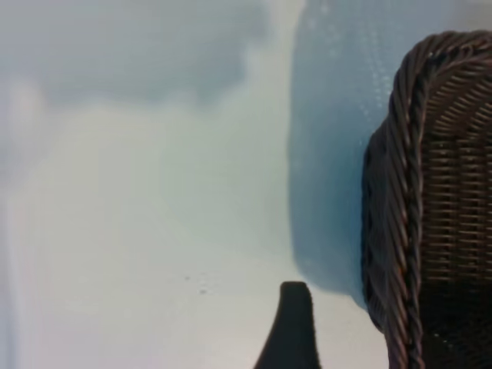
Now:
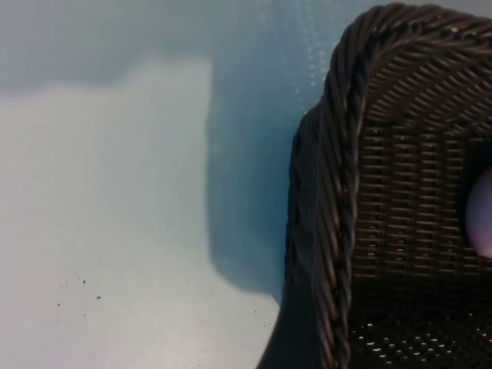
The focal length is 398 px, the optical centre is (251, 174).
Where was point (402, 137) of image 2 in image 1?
[468, 150]
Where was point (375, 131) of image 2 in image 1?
[441, 145]
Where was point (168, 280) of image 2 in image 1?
[259, 278]
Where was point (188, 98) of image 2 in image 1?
[272, 122]
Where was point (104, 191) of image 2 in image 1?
[206, 202]
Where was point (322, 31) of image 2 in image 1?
[385, 59]
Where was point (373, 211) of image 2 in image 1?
[442, 217]
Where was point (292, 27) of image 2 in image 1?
[358, 57]
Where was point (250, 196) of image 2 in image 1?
[327, 205]
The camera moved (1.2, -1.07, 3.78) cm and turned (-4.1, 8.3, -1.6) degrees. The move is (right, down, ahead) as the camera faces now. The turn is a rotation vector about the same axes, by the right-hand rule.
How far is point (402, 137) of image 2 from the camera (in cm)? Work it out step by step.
In image 1: (468, 150)
Lens distortion: small
Corrected for the turn = (468, 150) rotated by (4.1, -8.3, 1.6) degrees = (400, 129)
Disparity in y = 129 - 137 = -8 px, too small to triangulate
Depth ≈ 25.1 cm
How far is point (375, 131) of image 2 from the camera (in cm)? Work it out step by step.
In image 1: (441, 145)
Lens distortion: small
Corrected for the turn = (441, 145) rotated by (4.1, -8.3, 1.6) degrees = (376, 123)
Disparity in y = 123 - 131 = -8 px, too small to triangulate
Depth ≈ 24.6 cm
